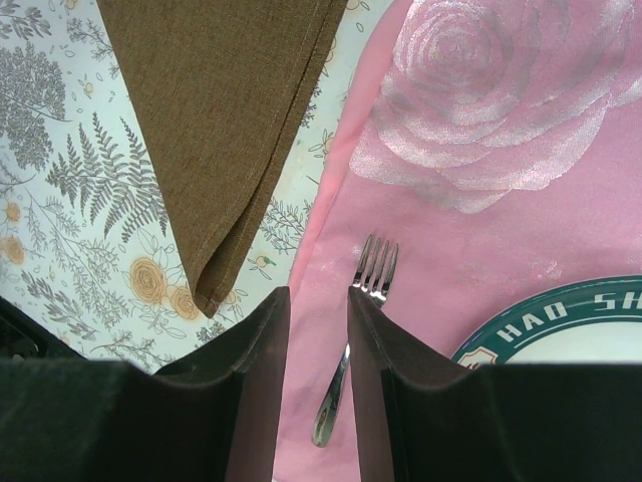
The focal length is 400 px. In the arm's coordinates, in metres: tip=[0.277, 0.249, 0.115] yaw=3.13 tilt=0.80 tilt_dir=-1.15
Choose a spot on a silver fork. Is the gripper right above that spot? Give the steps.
Silver fork: at (371, 271)
Where the gripper would land: (381, 254)
Gap right in the picture ≈ -0.006 m
Gap up in the picture ≈ -0.011 m
Picture right, in the arm's axes = (cos(yaw), sin(yaw)) = (cos(3.13), sin(3.13)) = (-1.000, 0.012)
Picture up, in the arm's axes = (-sin(yaw), cos(yaw)) = (-0.012, -1.000)
Move = gap right × picture right + gap up × picture up = -0.006 × (-1.000, 0.012) + (-0.011) × (-0.012, -1.000) = (0.006, 0.011) m
Goal = tip + move = (0.277, 0.249) + (0.006, 0.011) = (0.283, 0.260) m
Distance to move = √(0.006² + 0.011²) = 0.013 m
Lined up (within 0.02 m)? 0.013 < 0.02, so yes
